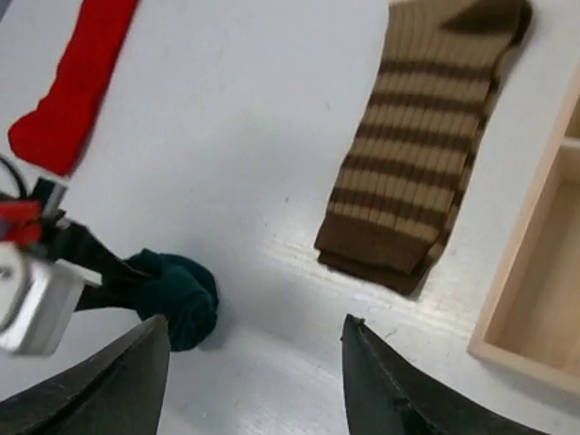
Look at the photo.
**Question:** do the fingertips overshoot the partly brown-and-cream striped sock when the gripper goes 0.5 meters forward? (Y/N)
**Answer:** Y.

**Question:** Does the hand show up to the left of the teal fabric @ (x=183, y=296) in the frame? (Y/N)
**Answer:** N.

**Question:** Moving the partly brown-and-cream striped sock toward the teal fabric @ (x=183, y=296): up or down, as seen in the picture?
**Answer:** Down.

